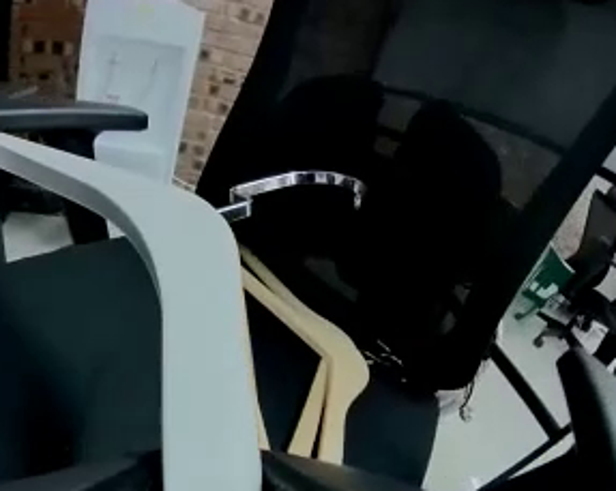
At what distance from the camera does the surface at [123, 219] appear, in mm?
114 mm
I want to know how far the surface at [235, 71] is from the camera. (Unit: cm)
110.7 cm
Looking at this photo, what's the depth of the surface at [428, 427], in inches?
12.9 in
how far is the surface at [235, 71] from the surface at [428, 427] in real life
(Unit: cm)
119.4 cm
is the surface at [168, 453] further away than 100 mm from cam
no
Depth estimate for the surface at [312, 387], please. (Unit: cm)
30.3 cm
